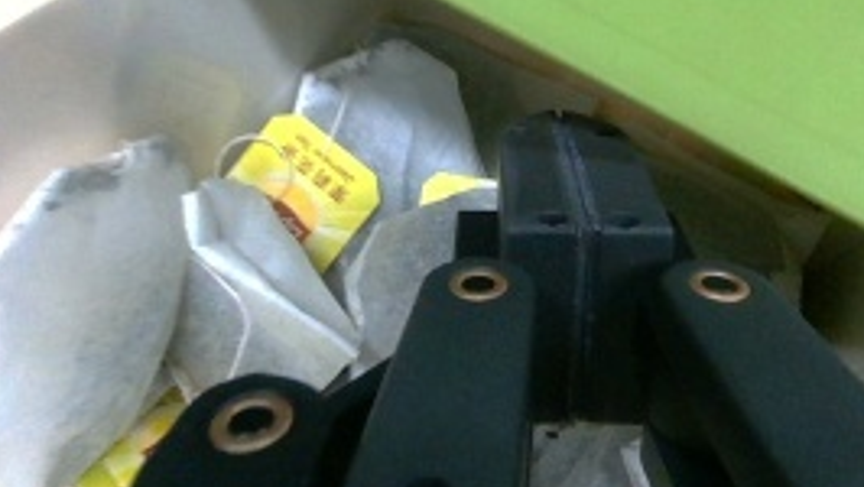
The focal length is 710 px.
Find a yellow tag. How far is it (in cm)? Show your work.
Pixel: (316, 183)
Edge pixels: (260, 137), (356, 233)
Apparent size = √((356 − 260)² + (233 − 137)²) = 136 px
Actual size ≈ 2.8 cm
Depth = focal length × actual size ÷ apparent size = 710 × 2.8 ÷ 136 = 14.6 cm
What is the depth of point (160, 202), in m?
0.114
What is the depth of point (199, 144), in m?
0.133
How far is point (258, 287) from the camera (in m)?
0.116
